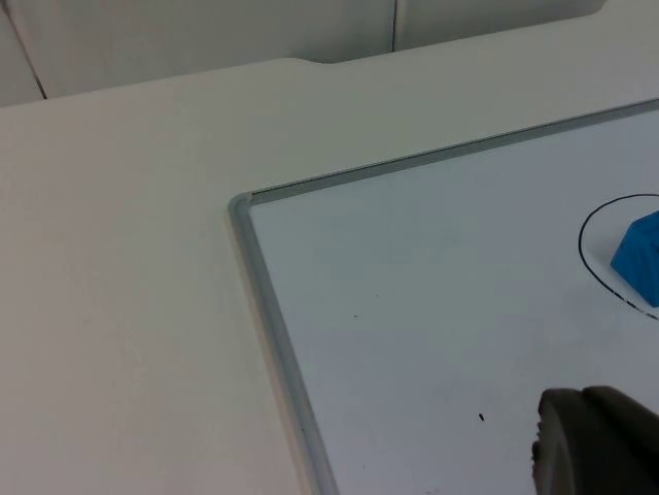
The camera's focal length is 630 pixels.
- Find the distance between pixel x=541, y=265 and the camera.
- 508 millimeters.
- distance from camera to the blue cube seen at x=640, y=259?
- 472 millimeters.
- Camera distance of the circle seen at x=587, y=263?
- 510 millimeters.
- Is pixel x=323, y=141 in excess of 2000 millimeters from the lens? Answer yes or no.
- No.
